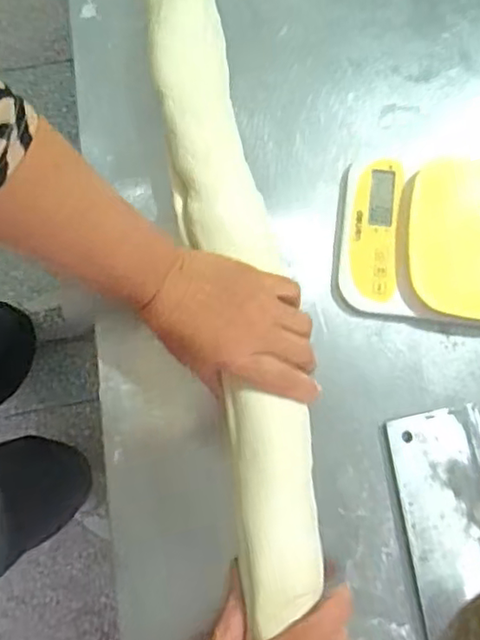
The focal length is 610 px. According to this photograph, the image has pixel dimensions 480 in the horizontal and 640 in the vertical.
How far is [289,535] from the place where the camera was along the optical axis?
0.47 metres

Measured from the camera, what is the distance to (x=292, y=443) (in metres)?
0.48

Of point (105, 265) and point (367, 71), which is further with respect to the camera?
point (367, 71)

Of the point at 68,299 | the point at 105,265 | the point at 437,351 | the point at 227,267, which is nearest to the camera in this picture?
the point at 105,265

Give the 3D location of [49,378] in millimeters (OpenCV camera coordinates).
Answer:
(-385, 112, 1300)

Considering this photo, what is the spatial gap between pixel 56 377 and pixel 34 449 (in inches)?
7.44

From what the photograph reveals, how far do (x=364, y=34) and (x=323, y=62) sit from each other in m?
0.05

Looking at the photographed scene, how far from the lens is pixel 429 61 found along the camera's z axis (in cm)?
55.4

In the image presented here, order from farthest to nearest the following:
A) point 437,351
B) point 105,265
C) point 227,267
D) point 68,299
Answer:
point 68,299 → point 437,351 → point 227,267 → point 105,265

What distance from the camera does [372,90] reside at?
55.0 centimetres

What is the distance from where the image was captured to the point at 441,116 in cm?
55.3

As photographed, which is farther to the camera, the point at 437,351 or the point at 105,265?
the point at 437,351

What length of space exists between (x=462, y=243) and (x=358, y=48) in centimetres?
21.3

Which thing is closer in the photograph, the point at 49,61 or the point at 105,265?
the point at 105,265

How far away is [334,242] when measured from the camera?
1.715 ft

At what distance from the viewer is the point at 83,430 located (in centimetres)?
130.4

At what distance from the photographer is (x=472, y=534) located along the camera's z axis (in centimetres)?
49.9

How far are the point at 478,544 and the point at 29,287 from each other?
1.07 meters

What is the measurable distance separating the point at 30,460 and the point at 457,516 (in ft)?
2.75

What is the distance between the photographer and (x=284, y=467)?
0.48 metres

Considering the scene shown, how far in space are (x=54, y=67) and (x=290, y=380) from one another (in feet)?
3.87

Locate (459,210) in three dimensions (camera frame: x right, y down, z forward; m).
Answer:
(0.199, -0.100, 0.529)

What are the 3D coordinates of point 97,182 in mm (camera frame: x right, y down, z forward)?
(-93, -92, 398)
